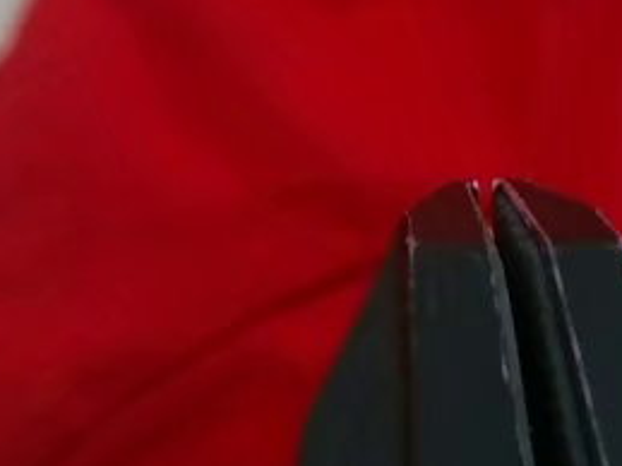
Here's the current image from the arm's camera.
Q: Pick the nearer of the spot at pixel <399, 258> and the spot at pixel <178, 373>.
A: the spot at pixel <399, 258>
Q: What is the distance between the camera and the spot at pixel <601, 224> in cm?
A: 7.7 cm
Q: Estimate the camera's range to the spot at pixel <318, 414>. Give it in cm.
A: 6.6 cm
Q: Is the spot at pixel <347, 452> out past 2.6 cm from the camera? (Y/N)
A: Y
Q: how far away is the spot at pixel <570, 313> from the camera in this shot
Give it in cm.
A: 6.6 cm
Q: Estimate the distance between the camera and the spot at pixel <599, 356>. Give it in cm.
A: 6.4 cm
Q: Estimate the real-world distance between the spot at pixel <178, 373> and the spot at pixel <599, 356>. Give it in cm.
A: 5.7 cm
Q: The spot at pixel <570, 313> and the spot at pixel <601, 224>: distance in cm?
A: 1.4 cm
